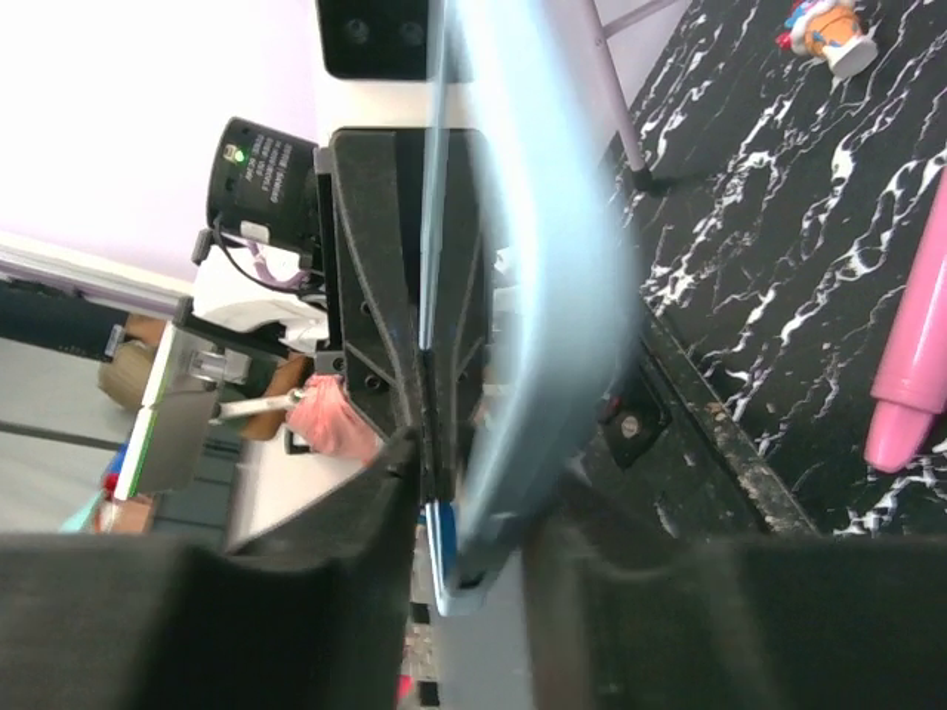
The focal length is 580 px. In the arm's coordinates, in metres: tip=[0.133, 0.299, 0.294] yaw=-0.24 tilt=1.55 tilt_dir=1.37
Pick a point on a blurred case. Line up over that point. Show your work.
Blurred case: pixel (546, 222)
Where the gripper would land: right of the picture
Error right in the picture ≈ 0.086 m (measured in the arm's xy plane; from this camera angle, the point appears left of the landing spot)
Error up in the picture ≈ -0.029 m
Picture right, in the arm's axes = (cos(yaw), sin(yaw)) = (cos(-0.24), sin(-0.24)) = (0.971, -0.238)
Picture up, in the arm's axes = (-sin(yaw), cos(yaw)) = (0.238, 0.971)
Move = error right × picture right + error up × picture up = 0.086 × (0.971, -0.238) + (-0.029) × (0.238, 0.971) = (0.077, -0.049) m
Target = tip + move = (0.133, 0.299) + (0.077, -0.049) = (0.210, 0.250) m
Distance to move = √(0.077² + (-0.049)²) = 0.091 m
Already lined up (within 0.02 m)? 0.091 ≥ 0.02, so no
